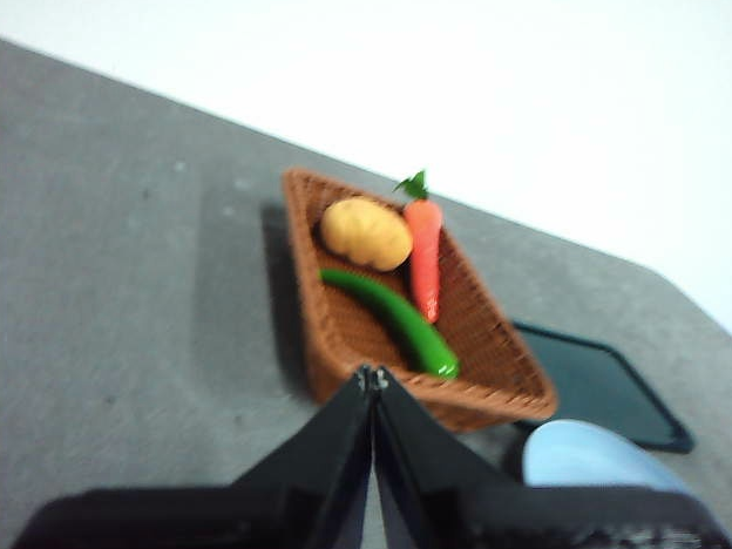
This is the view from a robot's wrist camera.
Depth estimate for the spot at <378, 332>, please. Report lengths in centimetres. 45.0
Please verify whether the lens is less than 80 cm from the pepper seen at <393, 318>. Yes
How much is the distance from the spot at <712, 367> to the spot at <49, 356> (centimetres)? 87.1
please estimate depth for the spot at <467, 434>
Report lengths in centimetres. 41.0
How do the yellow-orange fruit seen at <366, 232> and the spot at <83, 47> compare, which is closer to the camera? yellow-orange fruit seen at <366, 232>
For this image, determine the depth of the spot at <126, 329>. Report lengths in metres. 0.341
